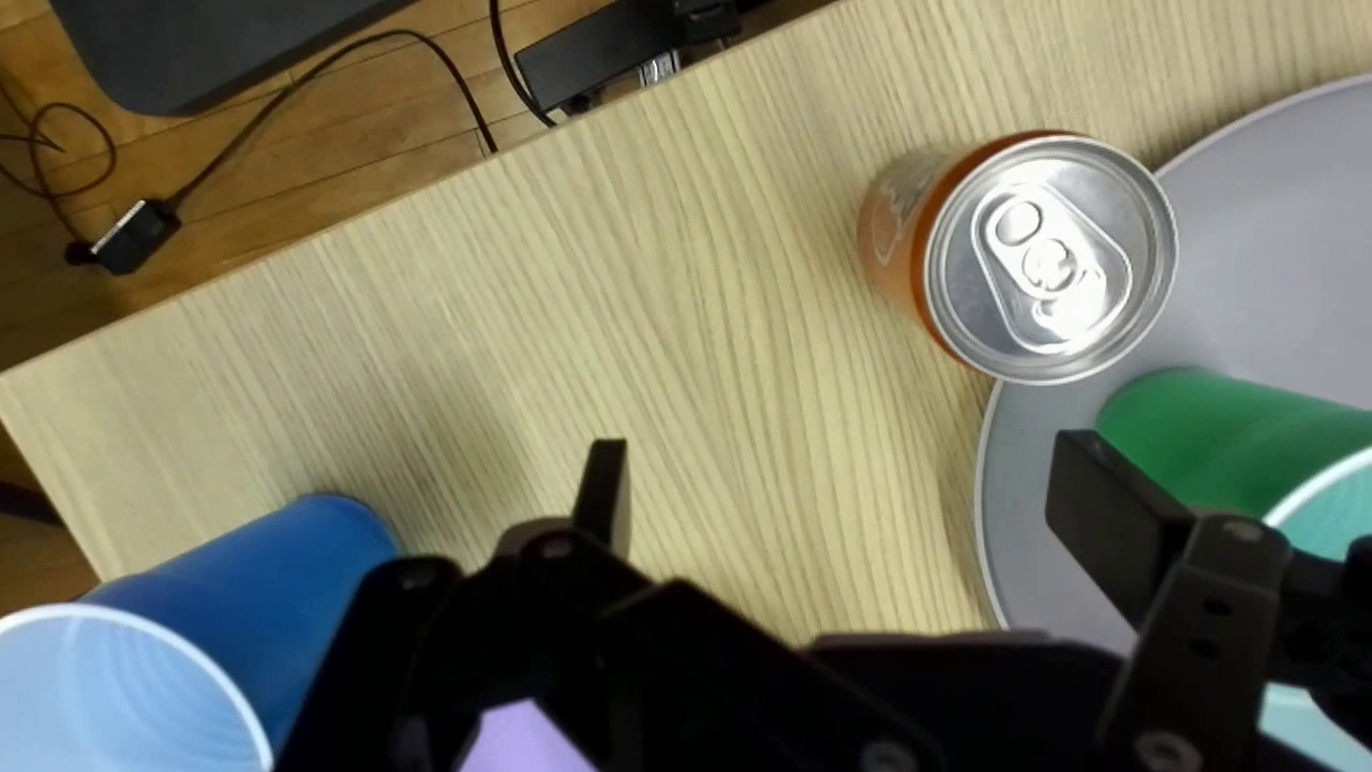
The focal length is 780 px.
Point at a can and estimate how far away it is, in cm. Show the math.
Pixel: (1016, 228)
Edge pixels: (999, 138), (1042, 384)
Size in pixels = √((1042 − 999)² + (384 − 138)²) = 250 px
True size ≈ 5.6 cm
Depth = focal length × true size / size in pixels = 780 × 5.6 / 250 = 17.5 cm
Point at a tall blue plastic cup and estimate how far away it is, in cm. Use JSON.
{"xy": [154, 671], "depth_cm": 26.2}
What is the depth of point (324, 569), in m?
0.27
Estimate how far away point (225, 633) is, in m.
0.21
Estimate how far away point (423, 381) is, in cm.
29.8
